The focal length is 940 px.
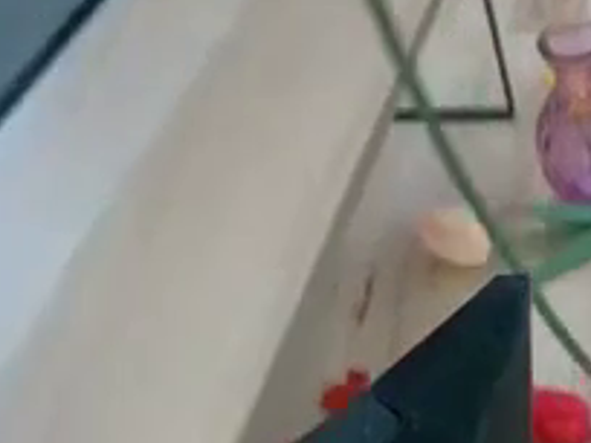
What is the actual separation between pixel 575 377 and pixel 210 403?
0.207m

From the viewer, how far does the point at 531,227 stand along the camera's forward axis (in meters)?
0.534

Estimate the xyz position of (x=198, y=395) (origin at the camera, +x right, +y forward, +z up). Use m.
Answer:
(-0.030, 0.341, -0.058)

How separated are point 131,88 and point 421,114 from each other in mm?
220

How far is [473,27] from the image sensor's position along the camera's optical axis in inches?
27.39

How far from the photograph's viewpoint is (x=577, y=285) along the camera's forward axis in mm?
499

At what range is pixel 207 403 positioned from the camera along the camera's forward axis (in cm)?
33.6

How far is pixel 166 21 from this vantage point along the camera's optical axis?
0.530 metres

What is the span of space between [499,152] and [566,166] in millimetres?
81

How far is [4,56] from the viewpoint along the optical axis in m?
2.628

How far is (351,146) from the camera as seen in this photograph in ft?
1.336

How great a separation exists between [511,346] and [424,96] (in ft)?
1.871

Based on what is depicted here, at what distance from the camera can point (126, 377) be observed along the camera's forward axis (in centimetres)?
35.8

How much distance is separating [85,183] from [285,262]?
0.120 meters

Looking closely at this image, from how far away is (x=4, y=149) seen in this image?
48.7 cm

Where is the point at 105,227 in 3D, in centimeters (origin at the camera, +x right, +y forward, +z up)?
(-7.5, 42.1, -0.2)

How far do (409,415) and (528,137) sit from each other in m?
0.542

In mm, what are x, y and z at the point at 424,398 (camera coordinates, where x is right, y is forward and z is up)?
(10, 74, -14)
